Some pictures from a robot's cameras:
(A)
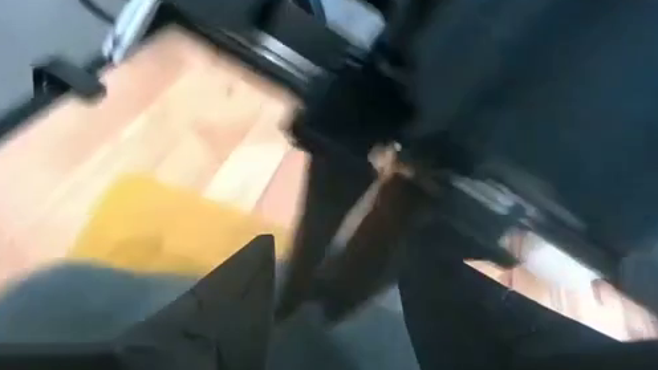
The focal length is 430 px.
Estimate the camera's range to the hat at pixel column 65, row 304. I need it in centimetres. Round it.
27
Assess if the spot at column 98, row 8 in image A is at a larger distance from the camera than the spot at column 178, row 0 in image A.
yes
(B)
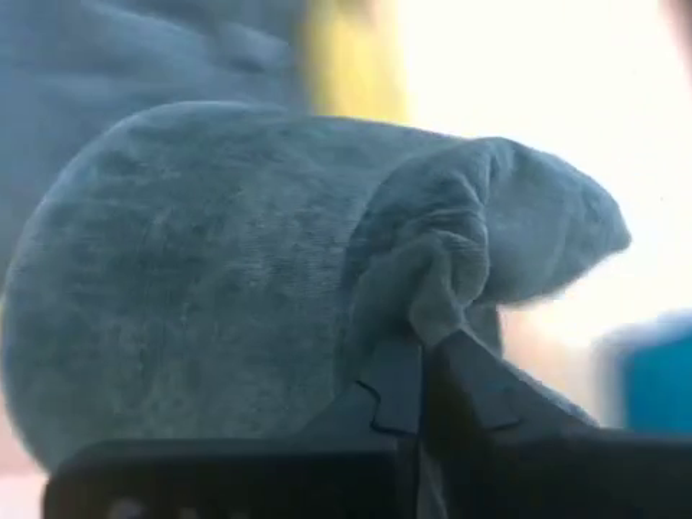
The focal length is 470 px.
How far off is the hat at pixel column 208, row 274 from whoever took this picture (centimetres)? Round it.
12
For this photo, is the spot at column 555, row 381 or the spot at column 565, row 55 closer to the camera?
spot at column 555, row 381
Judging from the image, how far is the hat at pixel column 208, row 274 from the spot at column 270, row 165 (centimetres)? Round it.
3
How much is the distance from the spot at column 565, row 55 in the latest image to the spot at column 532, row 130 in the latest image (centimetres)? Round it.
8
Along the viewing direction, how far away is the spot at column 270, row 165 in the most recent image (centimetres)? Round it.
13
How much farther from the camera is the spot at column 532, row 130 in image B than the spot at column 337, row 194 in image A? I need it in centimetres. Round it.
19
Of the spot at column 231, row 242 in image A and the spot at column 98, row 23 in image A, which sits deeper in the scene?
spot at column 98, row 23 in image A
